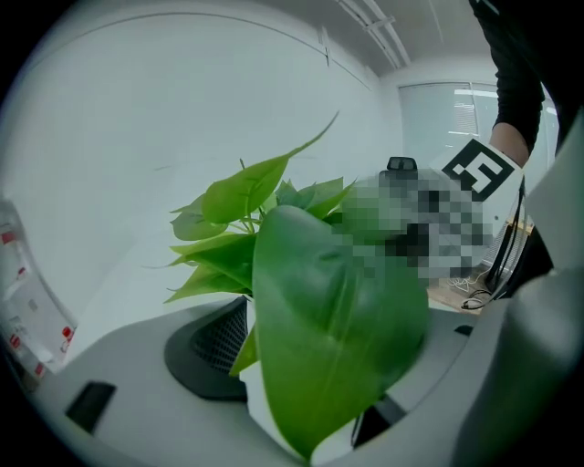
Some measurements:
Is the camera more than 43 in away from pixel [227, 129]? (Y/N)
N
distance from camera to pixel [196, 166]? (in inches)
22.0 in
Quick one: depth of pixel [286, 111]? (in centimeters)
73.5 cm
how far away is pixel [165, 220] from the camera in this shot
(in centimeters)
53.2 cm
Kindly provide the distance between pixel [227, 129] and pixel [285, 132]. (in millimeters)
367 mm
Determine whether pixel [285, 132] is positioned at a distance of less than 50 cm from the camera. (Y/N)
N
